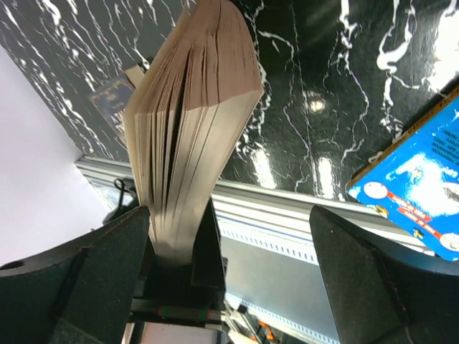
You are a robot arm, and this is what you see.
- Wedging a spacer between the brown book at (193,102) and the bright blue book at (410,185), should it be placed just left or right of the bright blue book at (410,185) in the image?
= left
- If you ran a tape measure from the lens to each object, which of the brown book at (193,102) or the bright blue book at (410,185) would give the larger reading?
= the bright blue book
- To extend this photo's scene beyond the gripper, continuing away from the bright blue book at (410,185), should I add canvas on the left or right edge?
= left
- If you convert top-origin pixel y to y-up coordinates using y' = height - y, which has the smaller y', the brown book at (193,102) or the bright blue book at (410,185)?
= the bright blue book
